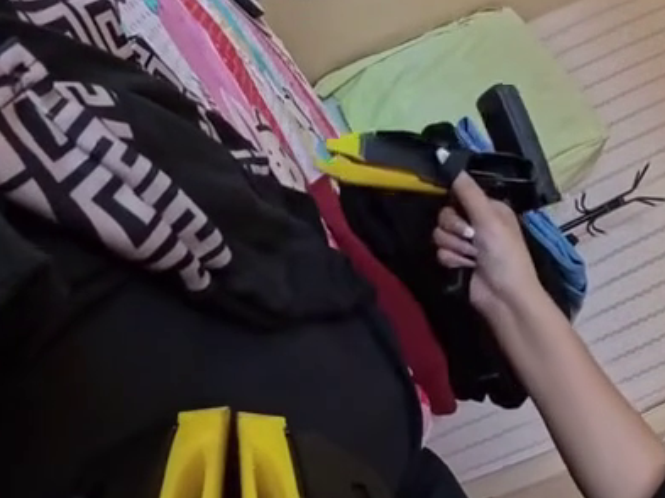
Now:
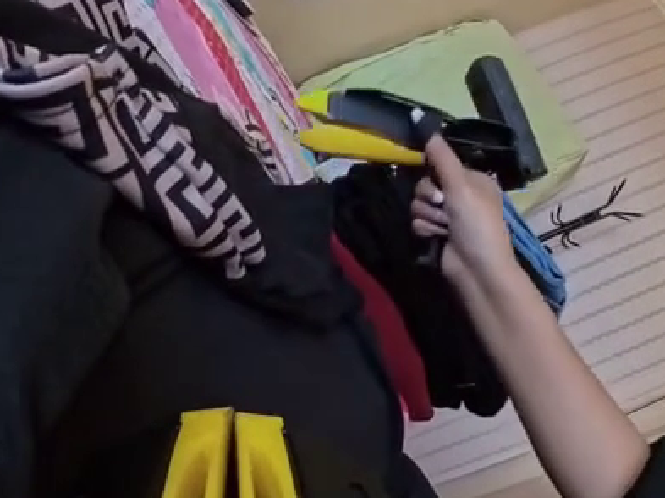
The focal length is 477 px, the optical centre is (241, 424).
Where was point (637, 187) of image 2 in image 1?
[660, 170]
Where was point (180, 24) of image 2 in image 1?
[186, 29]
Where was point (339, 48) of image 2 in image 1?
[353, 43]
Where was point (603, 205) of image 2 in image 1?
[627, 191]
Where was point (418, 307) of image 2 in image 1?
[436, 300]
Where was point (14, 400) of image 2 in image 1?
moved
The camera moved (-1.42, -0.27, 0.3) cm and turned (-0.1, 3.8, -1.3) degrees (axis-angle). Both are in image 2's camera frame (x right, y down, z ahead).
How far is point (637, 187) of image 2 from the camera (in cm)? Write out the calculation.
In image 1: (660, 170)
Lens distortion: too large to triangulate
Depth ≈ 174.3 cm
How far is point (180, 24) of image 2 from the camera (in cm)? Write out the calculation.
In image 1: (186, 29)
Lens distortion: too large to triangulate
Depth ≈ 49.6 cm
